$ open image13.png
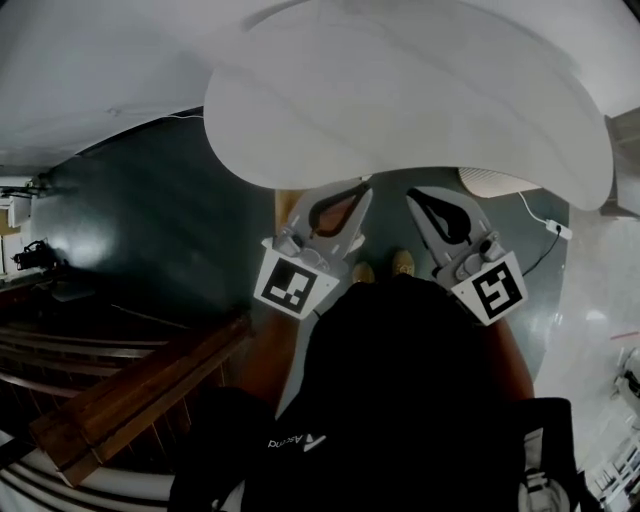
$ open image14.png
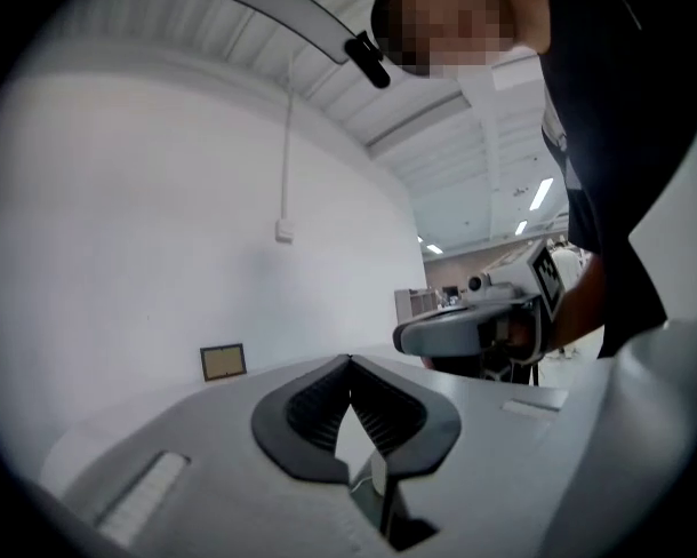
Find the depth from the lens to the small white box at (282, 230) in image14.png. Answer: 30.6 inches
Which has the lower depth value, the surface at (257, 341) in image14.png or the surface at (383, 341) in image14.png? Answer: the surface at (257, 341) in image14.png
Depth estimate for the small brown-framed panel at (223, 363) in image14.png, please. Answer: 20.3 inches
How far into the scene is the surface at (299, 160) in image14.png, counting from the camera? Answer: 38.9 inches
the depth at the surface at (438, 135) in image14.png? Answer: 60.5 inches
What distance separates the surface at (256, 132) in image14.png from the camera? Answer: 29.8 inches
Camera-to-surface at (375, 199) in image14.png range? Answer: 65.7 inches
